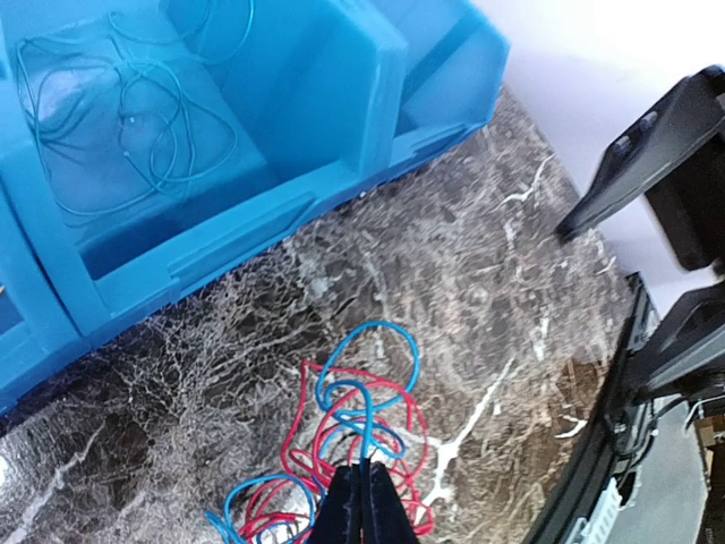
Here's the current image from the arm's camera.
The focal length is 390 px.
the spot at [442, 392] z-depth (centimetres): 24
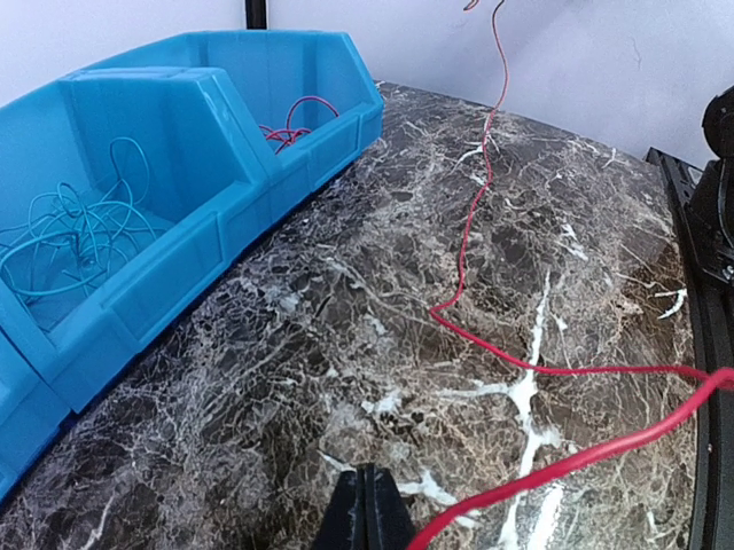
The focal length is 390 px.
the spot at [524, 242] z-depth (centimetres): 26
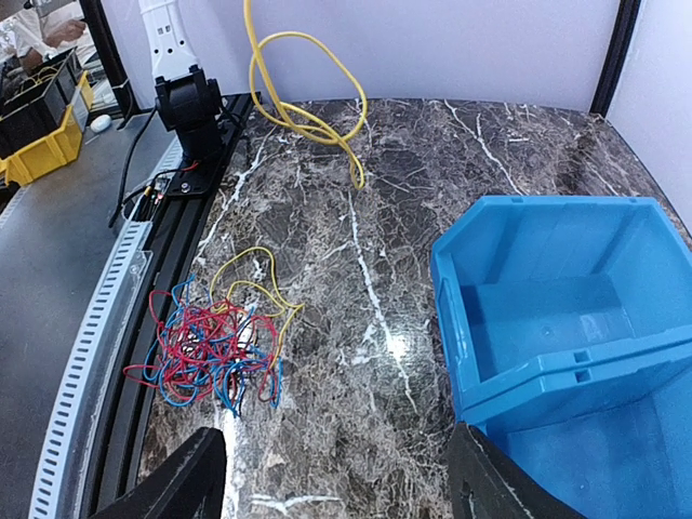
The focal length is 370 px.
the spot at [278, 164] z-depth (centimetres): 51
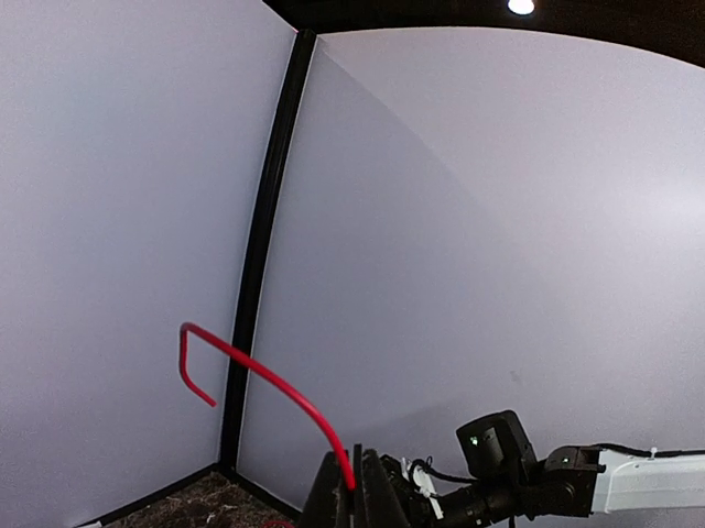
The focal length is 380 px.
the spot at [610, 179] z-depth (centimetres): 44
